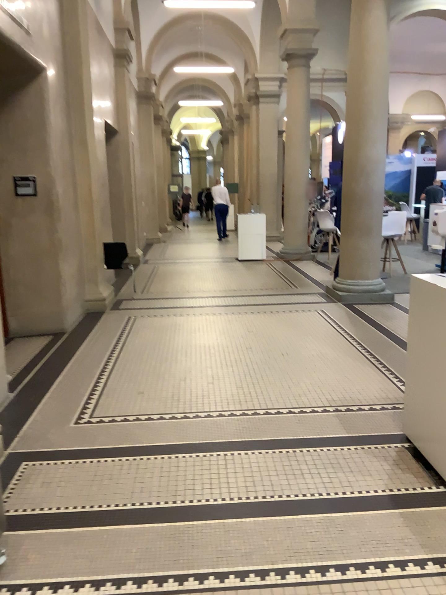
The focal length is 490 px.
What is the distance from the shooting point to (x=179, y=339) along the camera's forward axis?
16.0 ft

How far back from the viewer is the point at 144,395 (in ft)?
11.8

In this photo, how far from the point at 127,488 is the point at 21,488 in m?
0.54

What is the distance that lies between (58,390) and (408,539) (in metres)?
2.61

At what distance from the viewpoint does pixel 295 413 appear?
129 inches

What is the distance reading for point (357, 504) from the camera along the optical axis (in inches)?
90.9

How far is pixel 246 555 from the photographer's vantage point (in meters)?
2.02

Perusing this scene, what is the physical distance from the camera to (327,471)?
8.54ft

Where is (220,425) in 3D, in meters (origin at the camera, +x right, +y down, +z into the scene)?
(-0.01, 0.85, 3.14)

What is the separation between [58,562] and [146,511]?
44 centimetres

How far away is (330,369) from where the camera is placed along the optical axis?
4.02 metres

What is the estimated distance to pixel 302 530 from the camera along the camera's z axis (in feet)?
7.08

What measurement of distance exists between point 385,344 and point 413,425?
1748mm

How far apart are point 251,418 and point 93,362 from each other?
1677mm

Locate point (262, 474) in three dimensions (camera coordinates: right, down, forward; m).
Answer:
(0.21, 0.96, 2.59)

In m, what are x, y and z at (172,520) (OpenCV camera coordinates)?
(-0.23, 1.04, 2.25)

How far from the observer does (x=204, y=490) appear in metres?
2.45
